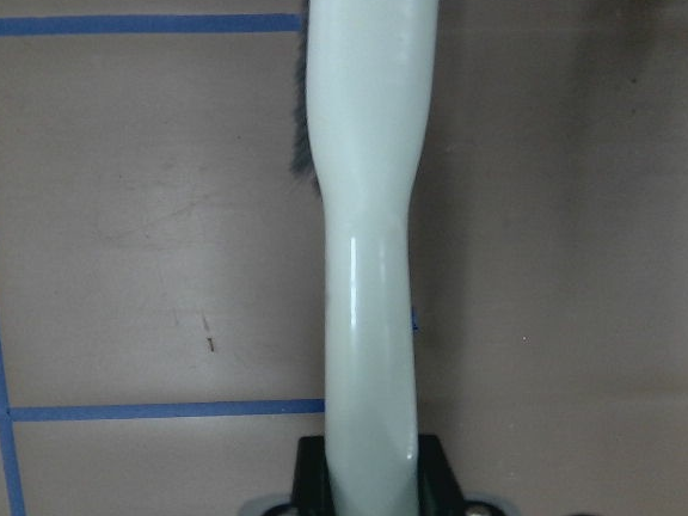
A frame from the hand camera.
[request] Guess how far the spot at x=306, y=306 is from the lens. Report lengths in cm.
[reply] Approx. 35.4 cm.
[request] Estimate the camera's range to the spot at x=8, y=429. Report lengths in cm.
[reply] Approx. 35.7 cm.
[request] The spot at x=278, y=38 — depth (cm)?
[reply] Approx. 32.6 cm.
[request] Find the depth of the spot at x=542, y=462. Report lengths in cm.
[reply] Approx. 38.1 cm.
